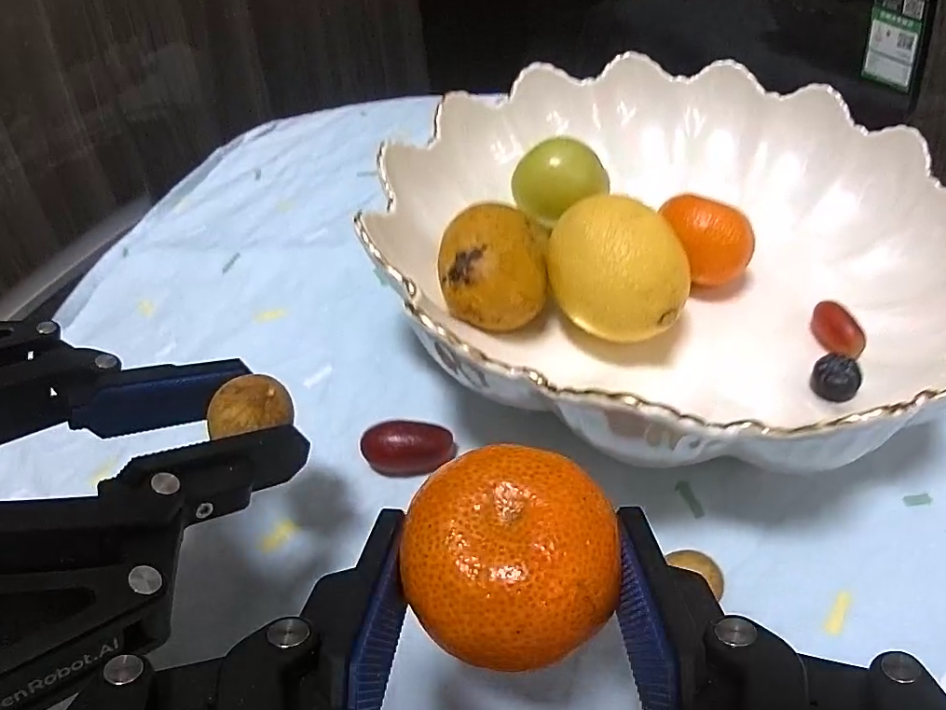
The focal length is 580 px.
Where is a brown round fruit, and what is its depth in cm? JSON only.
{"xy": [254, 400], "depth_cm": 15.0}
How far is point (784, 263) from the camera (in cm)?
26.4
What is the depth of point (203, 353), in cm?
25.7
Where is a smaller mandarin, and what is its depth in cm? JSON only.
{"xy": [715, 232], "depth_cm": 22.8}
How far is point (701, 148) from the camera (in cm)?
30.9
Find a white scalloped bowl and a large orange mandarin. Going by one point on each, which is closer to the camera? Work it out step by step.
White scalloped bowl: at (850, 211), depth: about 26.3 cm
Large orange mandarin: at (508, 556), depth: about 9.4 cm
Depths: 9.4 < 26.3
Answer: large orange mandarin
